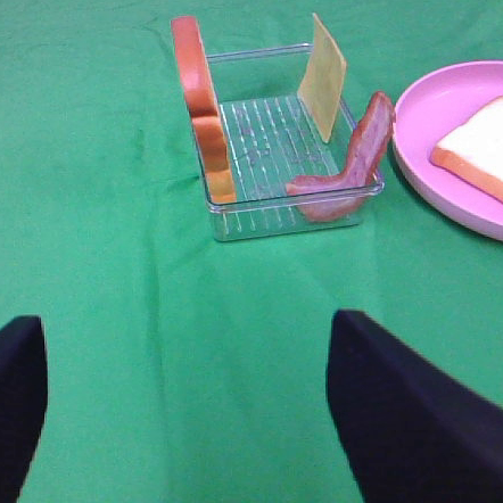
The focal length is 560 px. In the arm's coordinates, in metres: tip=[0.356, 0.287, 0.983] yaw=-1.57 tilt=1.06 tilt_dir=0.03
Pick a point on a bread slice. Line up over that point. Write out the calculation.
Bread slice: at (499, 150)
Going straight down, the gripper lands: below the picture
Offset right in the picture: about 0.247 m
Offset up in the picture: about 0.272 m
Picture right, in the arm's axes = (cos(yaw), sin(yaw)) = (cos(-1.57), sin(-1.57)) = (0.001, -1.000)
Picture up, in the arm's axes = (-sin(yaw), cos(yaw)) = (1.000, 0.001)
Move = offset right * picture right + offset up * picture up = 0.247 * (0.001, -1.000) + 0.272 * (1.000, 0.001) = (0.272, -0.247) m
Target = tip + move = (0.356, 0.287) + (0.272, -0.247) = (0.628, 0.040) m
Length of the move = sqrt(0.272^2 + (-0.247)^2) = 0.367 m
Lined up already (within 0.02 m)? 0.367 >= 0.02, so no
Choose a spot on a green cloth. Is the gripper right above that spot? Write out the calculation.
Green cloth: at (16, 178)
Going straight down, the gripper lands: below the picture
Offset right in the picture: about -0.158 m
Offset up in the picture: about 0.286 m
Picture right, in the arm's axes = (cos(yaw), sin(yaw)) = (cos(-1.57), sin(-1.57)) = (0.001, -1.000)
Picture up, in the arm's axes = (-sin(yaw), cos(yaw)) = (1.000, 0.001)
Move = offset right * picture right + offset up * picture up = -0.158 * (0.001, -1.000) + 0.286 * (1.000, 0.001) = (0.286, 0.158) m
Target = tip + move = (0.356, 0.287) + (0.286, 0.158) = (0.642, 0.445) m
Length of the move = sqrt(0.286^2 + 0.158^2) = 0.327 m
Lined up (within 0.02 m)? 0.327 >= 0.02, so no
